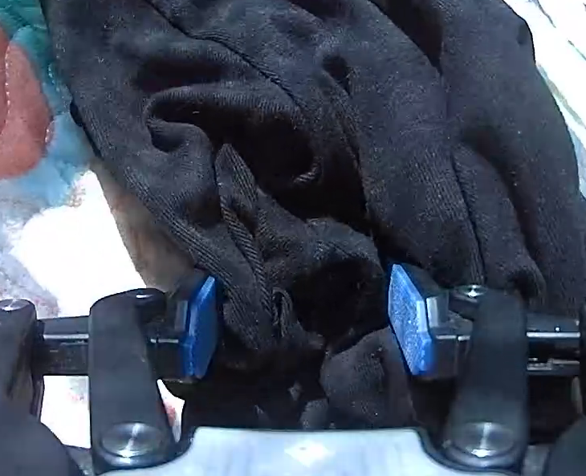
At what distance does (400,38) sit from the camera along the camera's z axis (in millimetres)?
182

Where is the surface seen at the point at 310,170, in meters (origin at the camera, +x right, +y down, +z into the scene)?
(0.005, -0.019, 0.168)

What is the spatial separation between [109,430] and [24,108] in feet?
0.459

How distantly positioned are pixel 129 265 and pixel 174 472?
12.3cm

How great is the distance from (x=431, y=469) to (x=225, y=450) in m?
0.023

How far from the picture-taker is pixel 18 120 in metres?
0.174

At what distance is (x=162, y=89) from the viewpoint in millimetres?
171

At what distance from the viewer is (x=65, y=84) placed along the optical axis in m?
0.174

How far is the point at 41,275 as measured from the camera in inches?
6.41

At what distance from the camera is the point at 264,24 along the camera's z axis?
0.564 feet

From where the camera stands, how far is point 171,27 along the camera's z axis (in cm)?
17.3

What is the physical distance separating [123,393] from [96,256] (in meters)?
0.105

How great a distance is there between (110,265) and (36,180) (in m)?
0.035

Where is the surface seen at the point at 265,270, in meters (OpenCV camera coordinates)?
(-0.007, 0.009, 0.161)

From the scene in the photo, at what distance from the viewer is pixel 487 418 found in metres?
0.069

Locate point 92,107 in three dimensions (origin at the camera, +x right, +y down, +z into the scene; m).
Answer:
(-0.060, -0.037, 0.168)

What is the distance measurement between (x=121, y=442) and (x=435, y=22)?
17.1 cm

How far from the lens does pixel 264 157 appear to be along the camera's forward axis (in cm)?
17.0
